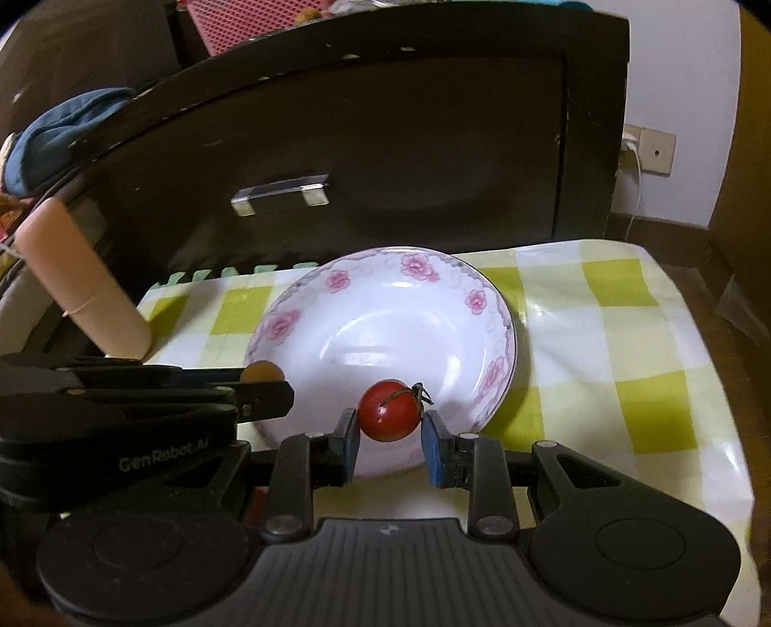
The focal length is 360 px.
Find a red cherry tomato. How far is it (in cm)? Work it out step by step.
Position in the image: (389, 416)
Edges: (368, 436), (408, 387)
Apparent size = sqrt((408 - 368)**2 + (436 - 387)**2) = 63 px
Actual size ~ 2.5 cm
Depth = focal length * actual size / apparent size = 360 * 2.5 / 63 = 14.3 cm
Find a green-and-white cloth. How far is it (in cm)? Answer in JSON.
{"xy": [617, 377], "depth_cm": 20.5}
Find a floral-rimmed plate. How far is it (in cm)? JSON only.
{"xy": [408, 314], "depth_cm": 26.9}
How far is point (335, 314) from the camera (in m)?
0.281
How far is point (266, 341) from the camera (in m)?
0.256
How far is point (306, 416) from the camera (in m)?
0.231
